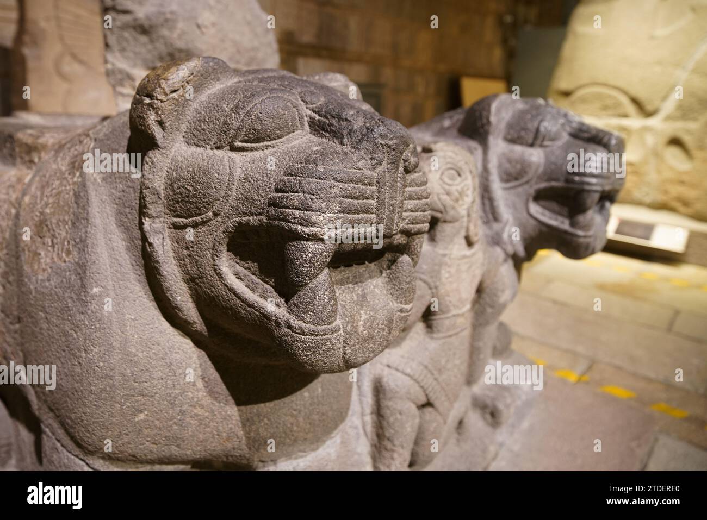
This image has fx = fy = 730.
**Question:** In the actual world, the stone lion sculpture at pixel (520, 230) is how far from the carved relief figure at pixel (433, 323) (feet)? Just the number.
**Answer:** 1.0

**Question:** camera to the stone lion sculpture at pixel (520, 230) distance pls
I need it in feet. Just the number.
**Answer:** 4.6

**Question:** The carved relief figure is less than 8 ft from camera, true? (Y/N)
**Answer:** Y.

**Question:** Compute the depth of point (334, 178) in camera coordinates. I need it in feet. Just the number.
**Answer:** 2.5

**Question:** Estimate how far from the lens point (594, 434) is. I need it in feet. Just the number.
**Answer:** 5.0

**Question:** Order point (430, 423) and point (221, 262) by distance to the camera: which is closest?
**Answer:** point (221, 262)

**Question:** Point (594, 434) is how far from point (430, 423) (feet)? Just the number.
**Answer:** 1.6

